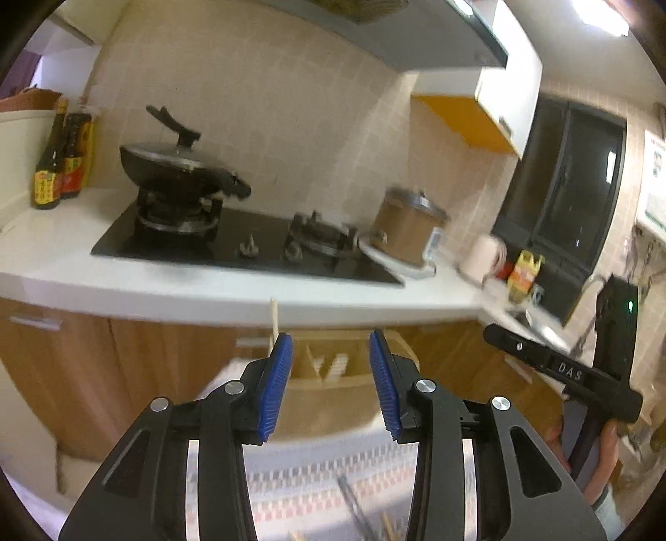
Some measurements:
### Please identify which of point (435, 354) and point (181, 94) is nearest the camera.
point (181, 94)

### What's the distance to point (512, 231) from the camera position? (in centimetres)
about 126.2cm

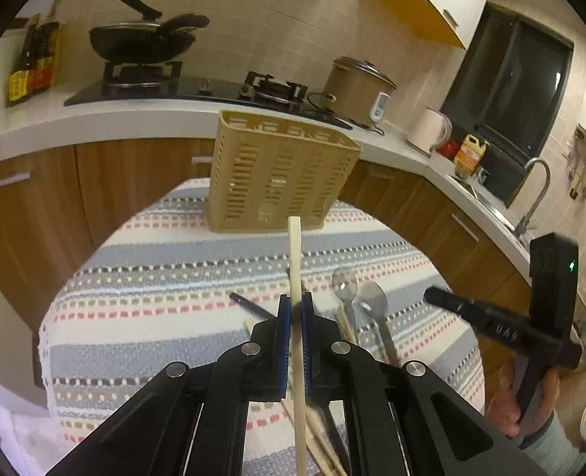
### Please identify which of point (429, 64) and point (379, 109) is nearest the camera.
point (379, 109)

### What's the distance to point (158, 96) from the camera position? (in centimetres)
about 34.7cm

